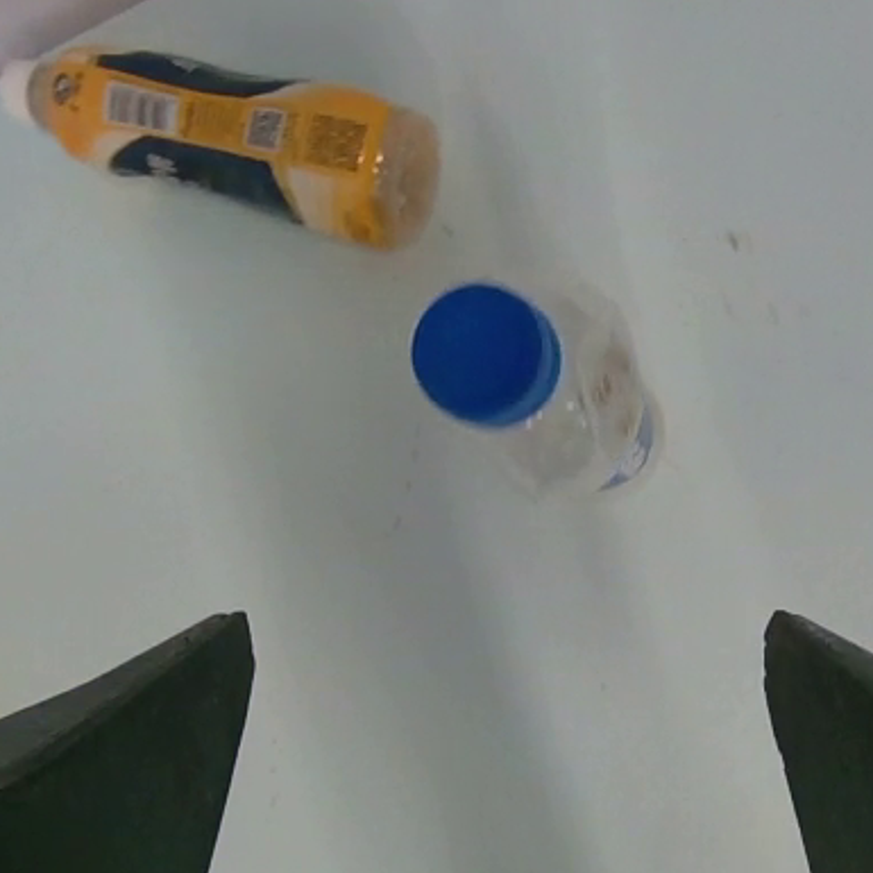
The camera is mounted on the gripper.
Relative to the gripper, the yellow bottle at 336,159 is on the left.
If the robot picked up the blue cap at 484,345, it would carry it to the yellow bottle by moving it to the left in the frame.
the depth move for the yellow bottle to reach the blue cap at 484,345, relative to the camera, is closer
